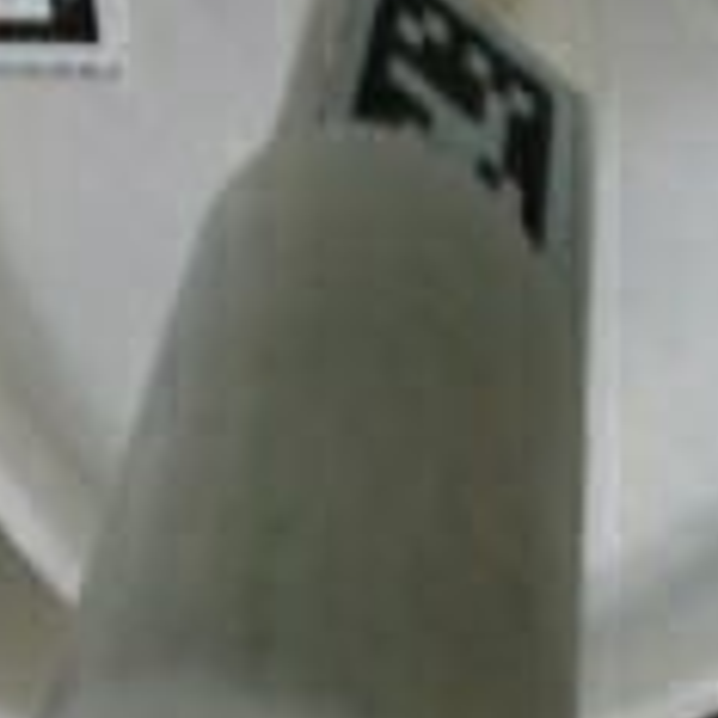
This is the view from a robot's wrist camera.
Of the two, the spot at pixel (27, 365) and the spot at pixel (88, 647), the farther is the spot at pixel (27, 365).
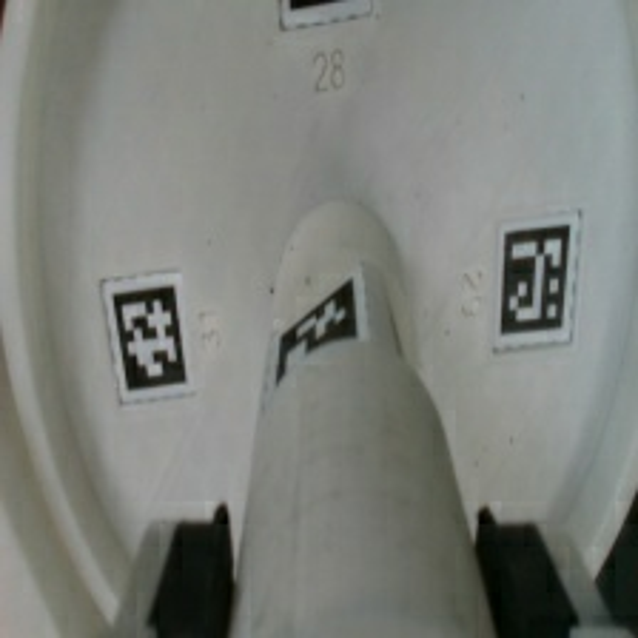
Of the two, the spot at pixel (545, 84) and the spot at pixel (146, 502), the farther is the spot at pixel (146, 502).
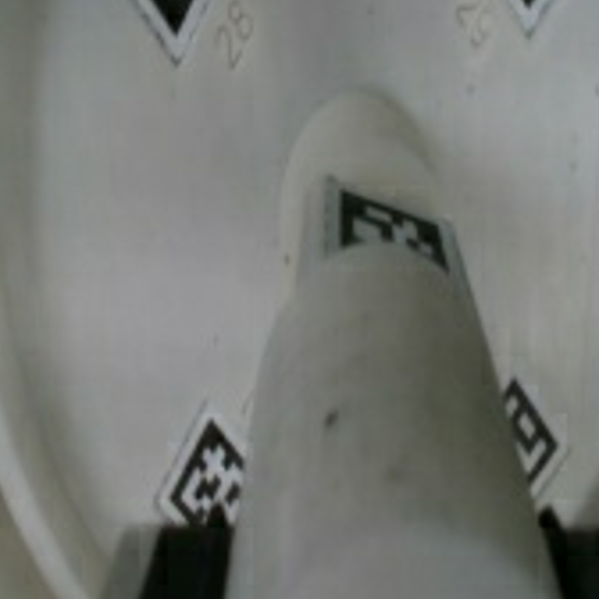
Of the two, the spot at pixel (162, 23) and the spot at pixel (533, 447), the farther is the spot at pixel (533, 447).
